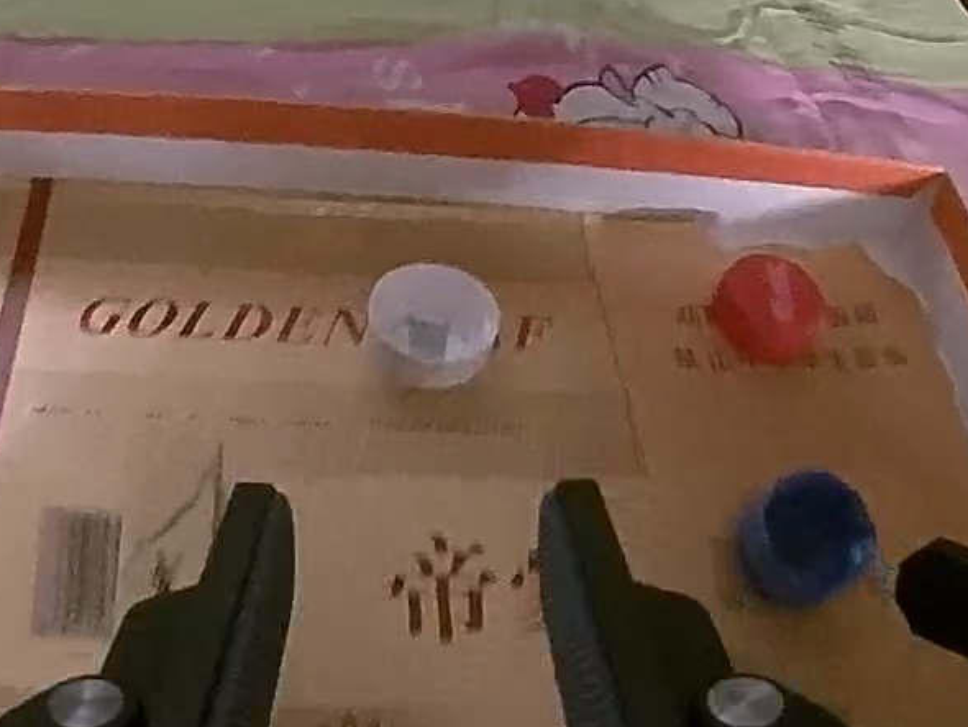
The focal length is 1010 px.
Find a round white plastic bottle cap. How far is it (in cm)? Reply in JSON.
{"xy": [430, 315], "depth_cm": 23.5}
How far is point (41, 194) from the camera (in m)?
0.25
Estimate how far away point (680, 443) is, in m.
0.23
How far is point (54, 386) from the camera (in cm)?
21.7
